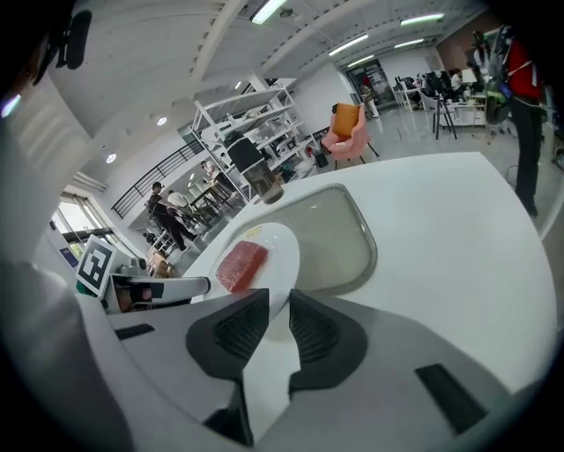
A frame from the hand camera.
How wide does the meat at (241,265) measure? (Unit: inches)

2.3 inches

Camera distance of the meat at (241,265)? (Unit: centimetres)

13.8 centimetres

